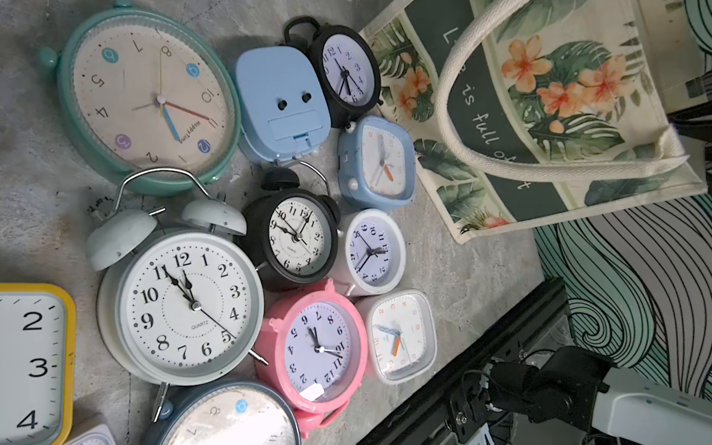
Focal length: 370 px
What's the length of the vector from pixel <40, 240> to pixel <67, 3>? (Unit: cm) Tell me briefly. ~17.0 centimeters
What's the length of the vector from pixel <537, 291> to pixel <539, 239>? (Unit: cm) Tell me briefly. ~10.7 centimeters
What's the length of the vector from pixel <316, 177> to pixel <143, 432>? (Unit: cm) Tell me briefly. ~26.9 centimeters
Is pixel <539, 239> set back farther from the camera than pixel <9, 224>? Return a boolean. True
Which object has the greater depth, pixel <67, 3> or pixel <40, 240>? Answer in a sentence. The farther one is pixel <67, 3>.
If I'm looking through this camera, how far away is pixel <316, 177>? (Unit: cm) Tell me briefly. Maybe 40.3 centimeters.
Tell me how far into the scene pixel <537, 291> sits, measured from the camera. (Unit: cm) Tell me briefly. Approximately 70.4 centimeters.
